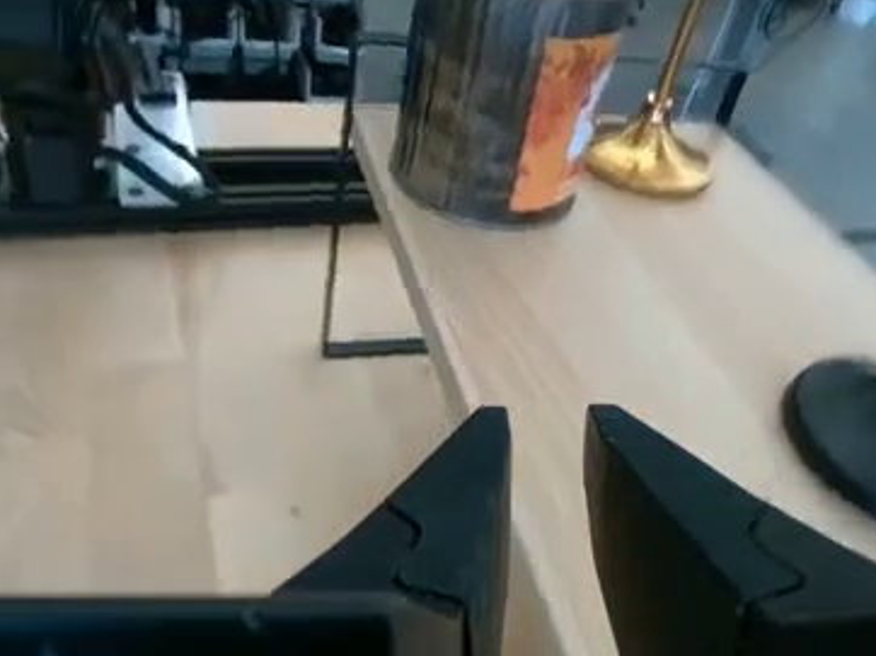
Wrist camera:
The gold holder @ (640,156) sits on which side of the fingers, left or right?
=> Right!
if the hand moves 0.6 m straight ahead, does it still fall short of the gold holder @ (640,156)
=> no
